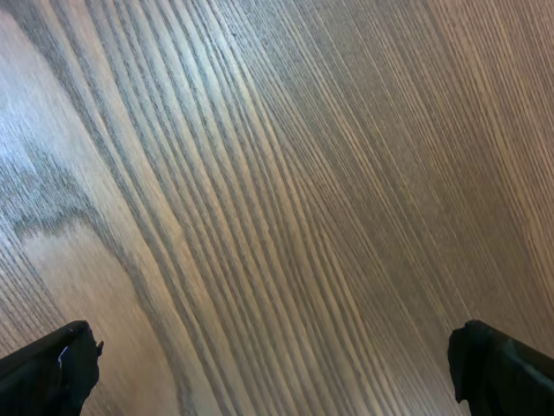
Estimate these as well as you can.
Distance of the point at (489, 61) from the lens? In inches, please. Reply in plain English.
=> It's 9.0 inches away.
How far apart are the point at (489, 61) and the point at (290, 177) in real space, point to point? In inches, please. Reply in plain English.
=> Roughly 5.7 inches.
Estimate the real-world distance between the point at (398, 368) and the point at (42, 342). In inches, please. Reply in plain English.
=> About 8.4 inches.
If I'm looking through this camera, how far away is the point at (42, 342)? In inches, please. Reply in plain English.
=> 3.1 inches or so.
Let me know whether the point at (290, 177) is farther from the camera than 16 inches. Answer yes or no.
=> No.
